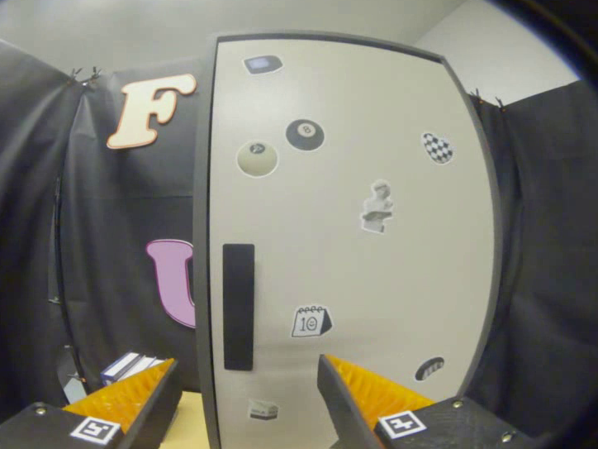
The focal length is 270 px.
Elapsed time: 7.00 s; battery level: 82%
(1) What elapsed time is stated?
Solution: The stated elapsed time is 7.00 s.
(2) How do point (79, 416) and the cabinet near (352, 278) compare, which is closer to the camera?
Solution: point (79, 416)
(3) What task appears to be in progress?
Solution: Possibly approaching a door to open it
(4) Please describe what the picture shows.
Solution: A gripper with orange fingers faces a pale, grey-edged panel that bears a dark vertical handle and several stickers, with large decorative letters on dark fabric to the left.
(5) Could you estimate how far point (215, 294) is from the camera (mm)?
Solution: 255 mm
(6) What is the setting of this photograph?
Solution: The setting is an indoor space with dark fabric hung behind a pale door-like panel.
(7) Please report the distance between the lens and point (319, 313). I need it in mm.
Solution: 264 mm
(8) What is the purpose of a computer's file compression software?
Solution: It reduces the amount of storage space that files occupy.
